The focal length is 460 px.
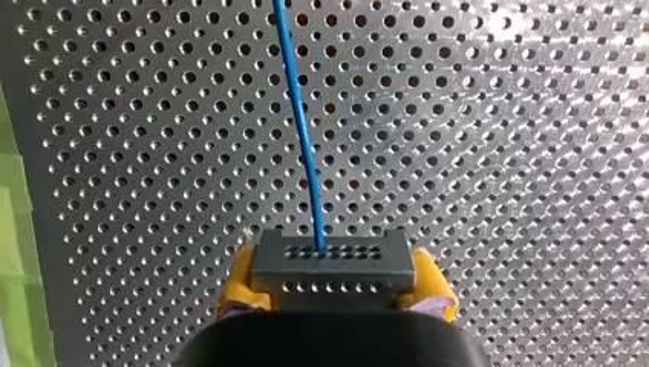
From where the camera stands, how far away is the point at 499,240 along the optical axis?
1.259 feet

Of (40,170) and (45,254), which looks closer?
(40,170)

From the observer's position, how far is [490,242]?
1.260ft

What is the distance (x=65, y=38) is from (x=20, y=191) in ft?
0.417

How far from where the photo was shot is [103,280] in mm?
395

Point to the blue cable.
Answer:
(299,121)

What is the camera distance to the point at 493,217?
0.376 meters

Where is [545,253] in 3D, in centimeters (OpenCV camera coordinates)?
(18.6, 4.8, 39.2)

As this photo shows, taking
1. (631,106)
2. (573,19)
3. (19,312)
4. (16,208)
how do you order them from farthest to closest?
(19,312) > (16,208) > (631,106) > (573,19)

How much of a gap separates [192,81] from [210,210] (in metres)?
0.100

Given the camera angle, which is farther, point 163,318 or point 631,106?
point 163,318

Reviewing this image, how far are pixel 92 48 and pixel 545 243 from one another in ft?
1.241

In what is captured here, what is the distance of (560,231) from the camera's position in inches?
15.01

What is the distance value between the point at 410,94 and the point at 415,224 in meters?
0.106

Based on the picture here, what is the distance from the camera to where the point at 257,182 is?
36.1 centimetres

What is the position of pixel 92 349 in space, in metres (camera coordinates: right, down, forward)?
(-0.212, 0.139, 0.419)

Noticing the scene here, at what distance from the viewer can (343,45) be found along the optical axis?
0.323m

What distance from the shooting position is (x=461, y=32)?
32.1 centimetres

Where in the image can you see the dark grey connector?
[332,265]
